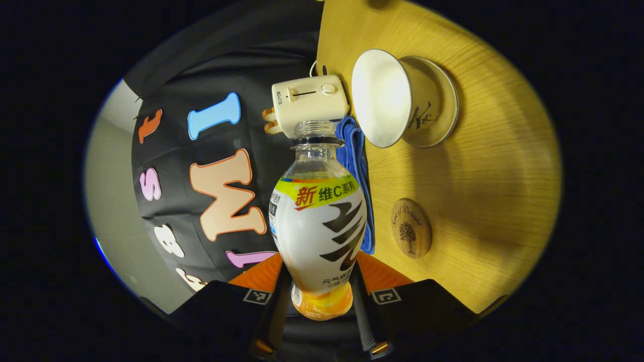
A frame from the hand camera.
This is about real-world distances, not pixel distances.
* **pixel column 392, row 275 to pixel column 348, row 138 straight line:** 311 mm
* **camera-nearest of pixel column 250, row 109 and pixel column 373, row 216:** pixel column 373, row 216
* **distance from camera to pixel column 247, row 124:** 600 mm
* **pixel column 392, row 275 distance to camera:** 84 mm
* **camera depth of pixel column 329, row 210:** 80 mm
